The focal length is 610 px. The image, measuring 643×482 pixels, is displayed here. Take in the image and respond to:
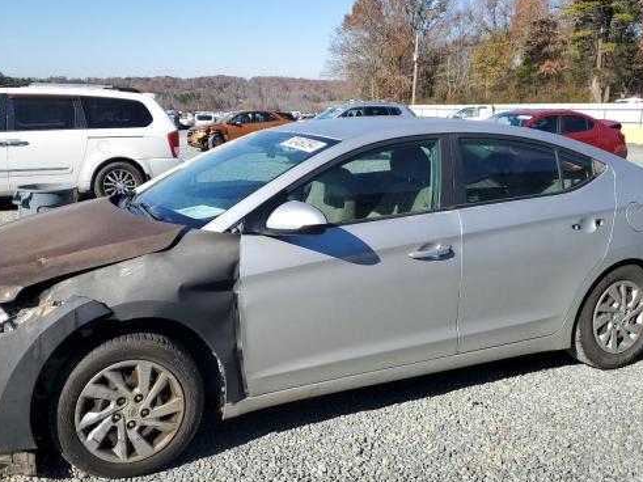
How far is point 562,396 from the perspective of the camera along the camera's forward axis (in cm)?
361

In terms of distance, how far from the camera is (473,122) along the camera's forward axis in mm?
3767

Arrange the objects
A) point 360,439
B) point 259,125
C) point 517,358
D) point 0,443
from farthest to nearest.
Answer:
point 259,125, point 517,358, point 360,439, point 0,443

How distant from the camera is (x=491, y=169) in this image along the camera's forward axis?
3515mm

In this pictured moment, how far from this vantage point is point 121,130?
30.0ft

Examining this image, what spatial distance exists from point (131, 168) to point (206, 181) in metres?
6.13

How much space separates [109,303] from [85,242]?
0.39 metres

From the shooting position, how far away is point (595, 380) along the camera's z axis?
3.81m

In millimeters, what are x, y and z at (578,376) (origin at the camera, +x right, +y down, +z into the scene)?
(1592, 840, 3866)

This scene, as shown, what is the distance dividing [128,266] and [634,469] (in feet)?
8.22

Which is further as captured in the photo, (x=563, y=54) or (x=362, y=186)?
(x=563, y=54)

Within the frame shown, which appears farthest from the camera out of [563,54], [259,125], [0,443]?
[563,54]

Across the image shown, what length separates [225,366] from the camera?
2.82 meters

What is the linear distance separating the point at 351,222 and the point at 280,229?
45cm

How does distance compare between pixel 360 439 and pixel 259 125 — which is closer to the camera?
pixel 360 439

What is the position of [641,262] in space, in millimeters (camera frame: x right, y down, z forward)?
(2006, 133, 3904)

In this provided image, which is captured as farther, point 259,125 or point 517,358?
point 259,125

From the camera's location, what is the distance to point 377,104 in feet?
73.4

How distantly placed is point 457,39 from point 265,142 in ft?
227

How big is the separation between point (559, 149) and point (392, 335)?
162 cm

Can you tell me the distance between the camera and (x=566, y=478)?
2841 millimetres

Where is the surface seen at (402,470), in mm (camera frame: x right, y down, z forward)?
(374, 1062, 2863)

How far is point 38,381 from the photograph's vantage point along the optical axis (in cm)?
255
